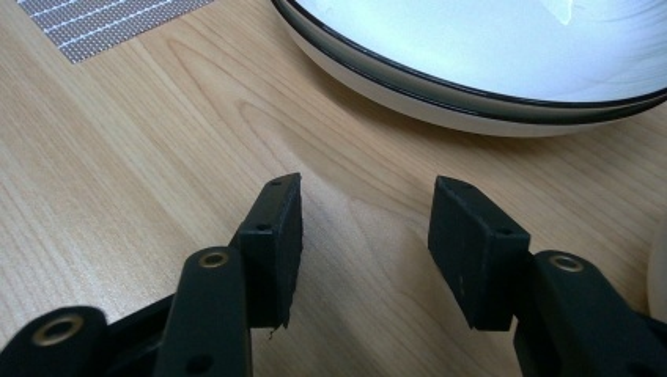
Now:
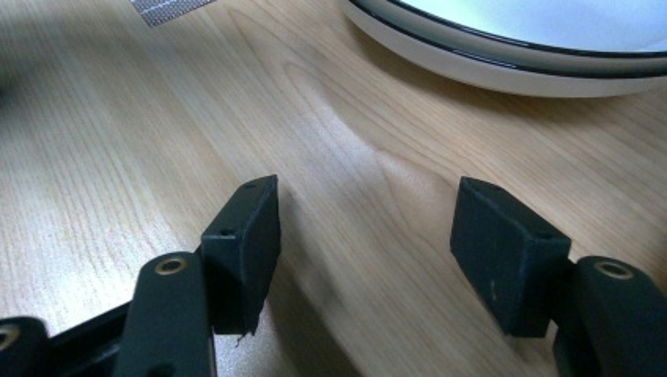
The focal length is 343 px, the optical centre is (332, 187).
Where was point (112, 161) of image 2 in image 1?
[39, 239]
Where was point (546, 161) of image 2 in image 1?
[515, 196]
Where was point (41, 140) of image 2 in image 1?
out of view
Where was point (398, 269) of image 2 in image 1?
[388, 334]
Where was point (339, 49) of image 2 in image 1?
[296, 84]
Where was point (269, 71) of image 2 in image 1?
[222, 113]
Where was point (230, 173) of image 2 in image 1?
[190, 241]
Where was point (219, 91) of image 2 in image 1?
[166, 141]
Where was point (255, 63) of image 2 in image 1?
[205, 104]
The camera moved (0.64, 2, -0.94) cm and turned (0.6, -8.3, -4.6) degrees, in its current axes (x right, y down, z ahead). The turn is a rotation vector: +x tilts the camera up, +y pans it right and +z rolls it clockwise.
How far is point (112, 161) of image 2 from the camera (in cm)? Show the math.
In image 1: (39, 239)
Lens distortion: small
With the camera's turn undone = (39, 239) rotated by (-0.6, 8.3, 4.6) degrees = (113, 218)
Parallax in y = 218 - 161 = 57 px
Pixels from centre = 218 - 187 = 31 px
Depth = (focal length × move down - pixels from centre × move ahead) / parallax = (343 × 2 - 31 × (-0.94)) / 57 = (686 - (-29.14)) / 57 = 715.14 / 57 = 12.5 cm
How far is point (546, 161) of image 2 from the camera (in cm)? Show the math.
In image 1: (515, 196)
Lens distortion: small
With the camera's turn undone = (515, 196) rotated by (-0.6, 8.3, 4.6) degrees = (583, 219)
Parallax in y = 219 - 161 = 58 px
Pixels from centre = 219 - 187 = 32 px
Depth = (focal length × move down - pixels from centre × move ahead) / parallax = (343 × 2 - 32 × (-0.94)) / 58 = (686 - (-30.08)) / 58 = 716.08 / 58 = 12.3 cm
